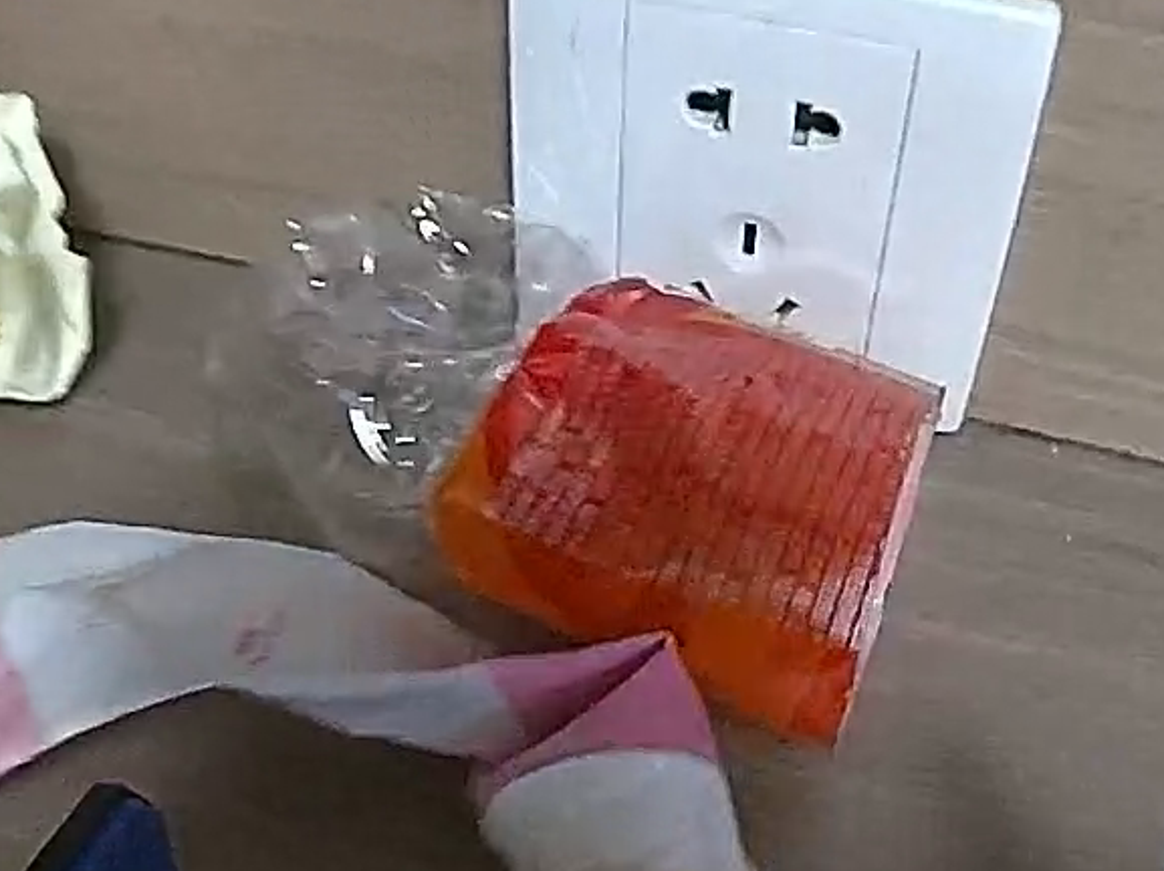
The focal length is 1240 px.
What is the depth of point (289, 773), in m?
0.17
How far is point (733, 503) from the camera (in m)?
0.15
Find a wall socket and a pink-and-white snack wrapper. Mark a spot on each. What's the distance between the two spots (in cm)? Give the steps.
Wall socket: pixel (781, 136), depth: about 18.7 cm
Pink-and-white snack wrapper: pixel (43, 638), depth: about 13.9 cm
Difference across the image: about 12.0 cm
Depth difference = 18.7 - 13.9 = 4.8 cm
Straight-line distance = sqrt(difference across the image^2 + depth difference^2) = sqrt(12.0^2 + 4.8^2) = 12.9 cm
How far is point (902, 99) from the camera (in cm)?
17.9
